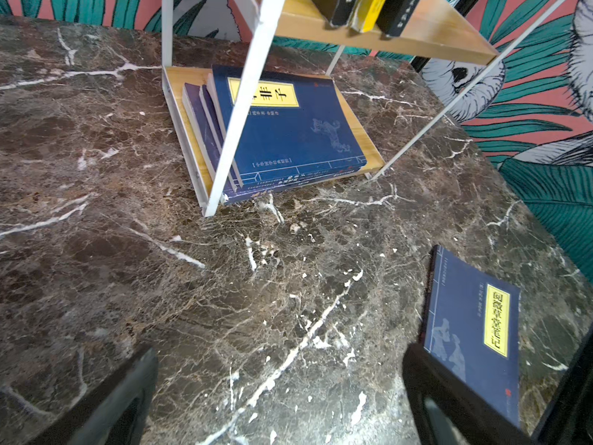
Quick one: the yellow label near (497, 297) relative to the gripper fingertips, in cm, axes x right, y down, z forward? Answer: (32.9, 6.5, 28.0)
